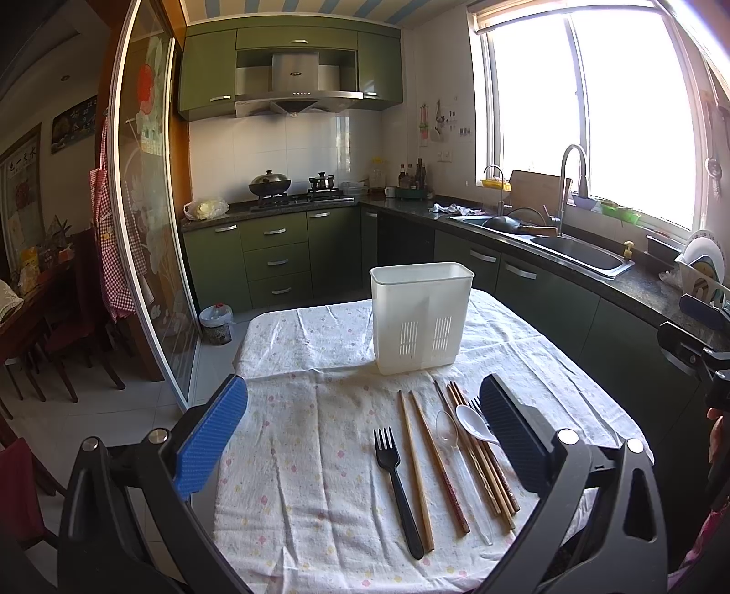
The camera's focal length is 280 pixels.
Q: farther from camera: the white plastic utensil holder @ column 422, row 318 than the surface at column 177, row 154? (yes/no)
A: no
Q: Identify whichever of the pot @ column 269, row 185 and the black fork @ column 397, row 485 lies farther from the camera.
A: the pot
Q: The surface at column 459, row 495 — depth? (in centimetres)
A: approx. 23.6 centimetres
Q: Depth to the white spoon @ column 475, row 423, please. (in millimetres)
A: approx. 313 millimetres
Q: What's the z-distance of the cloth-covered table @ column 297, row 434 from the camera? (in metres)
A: approx. 0.323 metres
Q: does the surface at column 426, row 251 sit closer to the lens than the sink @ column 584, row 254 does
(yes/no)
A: no
